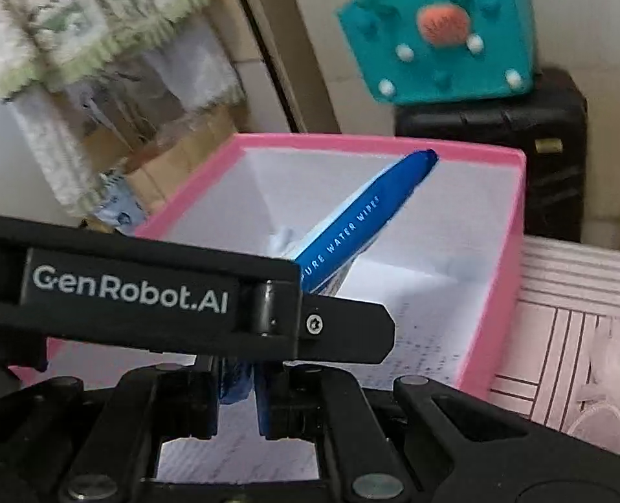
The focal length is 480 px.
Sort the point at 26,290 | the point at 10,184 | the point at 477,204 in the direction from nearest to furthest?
the point at 26,290 → the point at 477,204 → the point at 10,184

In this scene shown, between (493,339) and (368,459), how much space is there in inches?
6.46

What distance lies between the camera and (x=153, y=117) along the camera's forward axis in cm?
149.7

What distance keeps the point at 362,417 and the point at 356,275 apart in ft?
0.924

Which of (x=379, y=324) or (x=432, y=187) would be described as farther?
(x=432, y=187)

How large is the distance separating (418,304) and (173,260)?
276mm

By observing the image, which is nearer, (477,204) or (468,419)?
(468,419)

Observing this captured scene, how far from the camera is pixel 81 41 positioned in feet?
2.816

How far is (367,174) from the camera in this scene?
0.311 meters

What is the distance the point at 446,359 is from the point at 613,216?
3.221 feet

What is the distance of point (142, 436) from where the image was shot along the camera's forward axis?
0.222ft

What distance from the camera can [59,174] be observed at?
98.2 centimetres

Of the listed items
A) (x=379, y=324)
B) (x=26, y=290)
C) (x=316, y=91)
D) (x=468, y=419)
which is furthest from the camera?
(x=316, y=91)

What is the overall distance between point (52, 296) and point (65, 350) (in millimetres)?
221

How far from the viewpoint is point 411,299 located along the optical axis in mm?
327

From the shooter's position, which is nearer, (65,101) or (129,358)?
(129,358)

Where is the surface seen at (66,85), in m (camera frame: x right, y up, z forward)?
(-0.527, 0.370, 0.921)

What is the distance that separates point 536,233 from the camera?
0.847 m

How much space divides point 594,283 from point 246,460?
25.8cm

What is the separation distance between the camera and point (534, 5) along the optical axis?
29.95 inches

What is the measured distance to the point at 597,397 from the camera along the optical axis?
0.206 metres

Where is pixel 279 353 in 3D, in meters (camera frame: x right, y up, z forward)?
(-0.005, -0.016, 0.076)

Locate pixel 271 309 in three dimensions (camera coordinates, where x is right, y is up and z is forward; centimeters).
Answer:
(-0.6, -0.9, 7.6)
